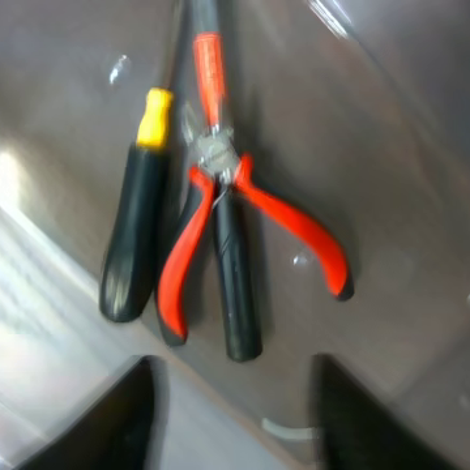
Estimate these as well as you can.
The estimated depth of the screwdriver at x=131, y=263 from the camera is 181 millimetres.
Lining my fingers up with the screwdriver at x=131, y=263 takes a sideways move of 42 millimetres to the left.
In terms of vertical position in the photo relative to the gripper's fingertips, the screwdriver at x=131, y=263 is further up.
